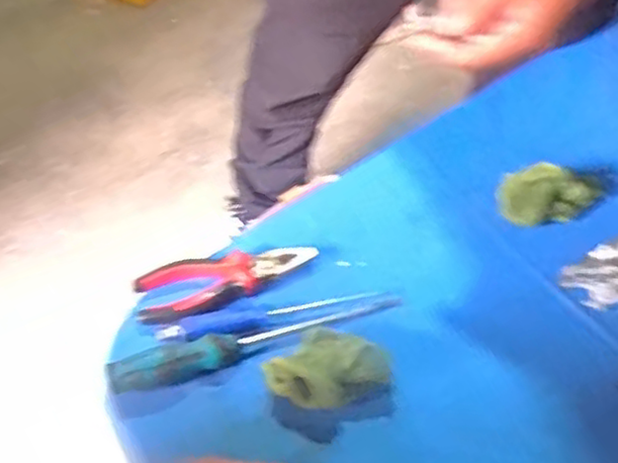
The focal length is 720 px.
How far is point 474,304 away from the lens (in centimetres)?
61.8

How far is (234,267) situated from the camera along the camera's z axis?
0.628 meters

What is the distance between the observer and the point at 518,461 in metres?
0.530

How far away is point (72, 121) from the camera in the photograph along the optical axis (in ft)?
5.717

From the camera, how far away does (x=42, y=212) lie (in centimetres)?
155.2

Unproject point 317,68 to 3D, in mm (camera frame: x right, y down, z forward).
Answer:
(11, -212, 931)

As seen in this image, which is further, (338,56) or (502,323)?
(338,56)

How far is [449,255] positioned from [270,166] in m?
0.636

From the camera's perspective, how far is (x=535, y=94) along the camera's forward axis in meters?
0.773

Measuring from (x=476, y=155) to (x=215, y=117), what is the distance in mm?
1027

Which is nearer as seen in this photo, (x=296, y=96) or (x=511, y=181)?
(x=511, y=181)

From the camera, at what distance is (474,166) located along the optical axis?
2.308 feet

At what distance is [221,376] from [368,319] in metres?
0.132

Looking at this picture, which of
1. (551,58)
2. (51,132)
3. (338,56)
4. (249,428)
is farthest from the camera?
(51,132)

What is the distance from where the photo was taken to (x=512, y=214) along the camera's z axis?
65.8 centimetres

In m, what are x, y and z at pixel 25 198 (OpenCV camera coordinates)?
(-0.624, -0.072, 1.577)

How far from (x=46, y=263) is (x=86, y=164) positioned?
0.252 meters

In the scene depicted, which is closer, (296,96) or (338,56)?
(338,56)

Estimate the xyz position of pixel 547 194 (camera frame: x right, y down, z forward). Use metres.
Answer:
(0.213, -0.033, 0.639)

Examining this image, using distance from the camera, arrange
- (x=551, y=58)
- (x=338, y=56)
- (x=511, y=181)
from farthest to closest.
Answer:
(x=338, y=56) > (x=551, y=58) > (x=511, y=181)

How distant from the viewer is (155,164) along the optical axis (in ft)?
5.286

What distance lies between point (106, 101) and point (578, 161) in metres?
1.320

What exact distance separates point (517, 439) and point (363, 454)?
0.118 meters
